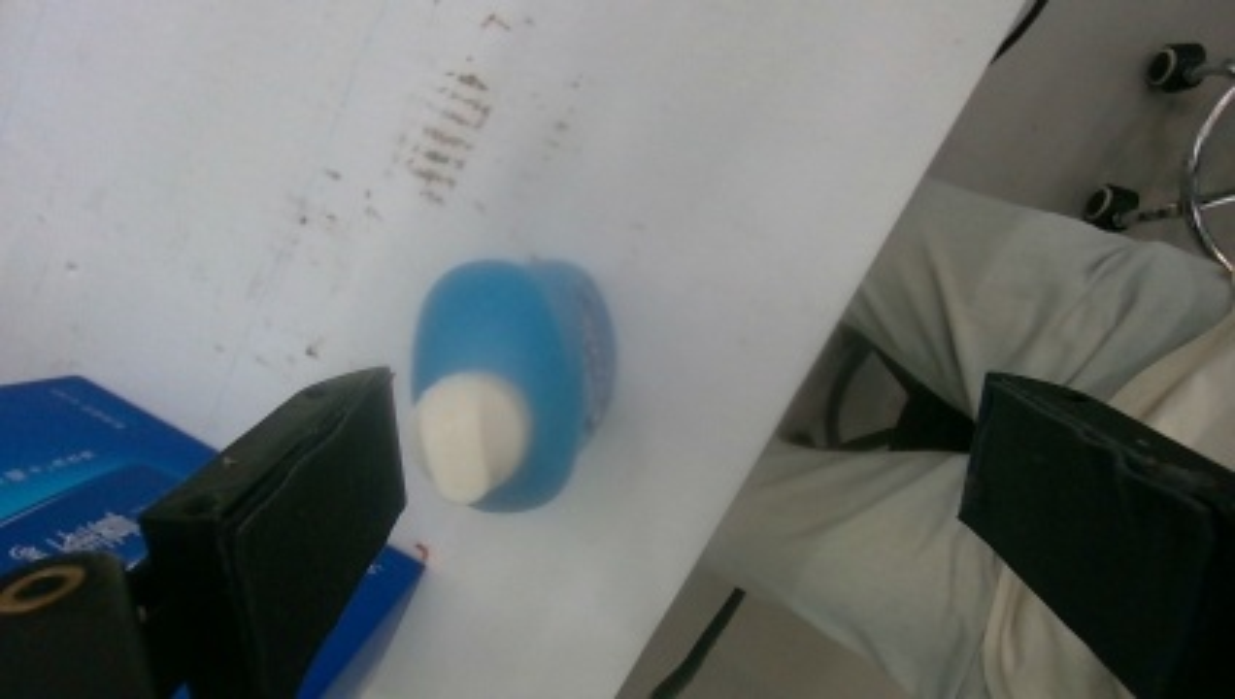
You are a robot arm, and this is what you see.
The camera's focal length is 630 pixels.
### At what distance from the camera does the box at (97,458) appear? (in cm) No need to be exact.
33 centimetres

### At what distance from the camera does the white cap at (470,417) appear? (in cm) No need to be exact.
17 centimetres

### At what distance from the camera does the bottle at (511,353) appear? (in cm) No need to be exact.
19 centimetres

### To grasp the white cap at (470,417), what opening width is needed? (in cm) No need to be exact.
3 centimetres

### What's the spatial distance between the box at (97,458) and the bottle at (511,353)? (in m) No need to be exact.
0.28 metres

